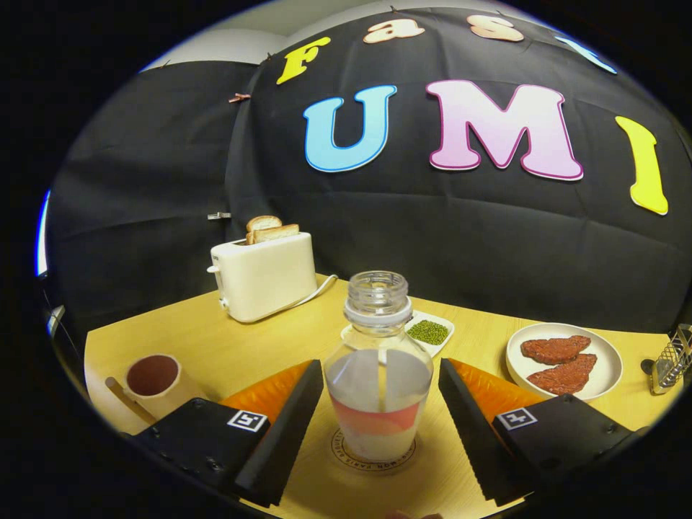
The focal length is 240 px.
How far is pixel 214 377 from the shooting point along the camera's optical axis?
0.260 m

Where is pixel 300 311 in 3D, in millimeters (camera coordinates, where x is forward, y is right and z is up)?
(479, -99, -123)

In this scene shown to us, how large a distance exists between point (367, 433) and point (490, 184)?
49.8 centimetres

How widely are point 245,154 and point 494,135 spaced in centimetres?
100.2

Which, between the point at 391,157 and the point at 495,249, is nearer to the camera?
the point at 495,249

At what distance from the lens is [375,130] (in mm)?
514

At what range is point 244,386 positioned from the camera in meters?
0.246

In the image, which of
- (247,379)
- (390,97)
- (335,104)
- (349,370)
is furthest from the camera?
(335,104)

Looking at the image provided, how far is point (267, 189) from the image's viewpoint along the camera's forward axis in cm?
84.9

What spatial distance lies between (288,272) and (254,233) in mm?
116

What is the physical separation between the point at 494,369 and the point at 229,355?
0.394 metres

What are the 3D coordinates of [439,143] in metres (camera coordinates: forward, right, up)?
(0.432, 0.192, 0.297)

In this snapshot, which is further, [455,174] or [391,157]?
[391,157]

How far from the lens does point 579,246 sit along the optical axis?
0.964 feet

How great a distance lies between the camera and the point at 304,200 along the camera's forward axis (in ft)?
2.370

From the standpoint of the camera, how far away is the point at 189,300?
0.588m

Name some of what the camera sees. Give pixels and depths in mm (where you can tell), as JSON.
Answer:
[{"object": "round coaster", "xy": [375, 466]}, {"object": "pinkish cup", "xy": [156, 382]}, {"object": "wire holder", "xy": [673, 357]}, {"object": "uncapped clear bottle", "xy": [378, 375]}, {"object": "white toaster", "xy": [264, 277], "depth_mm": 436}]

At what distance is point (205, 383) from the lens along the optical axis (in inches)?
9.59
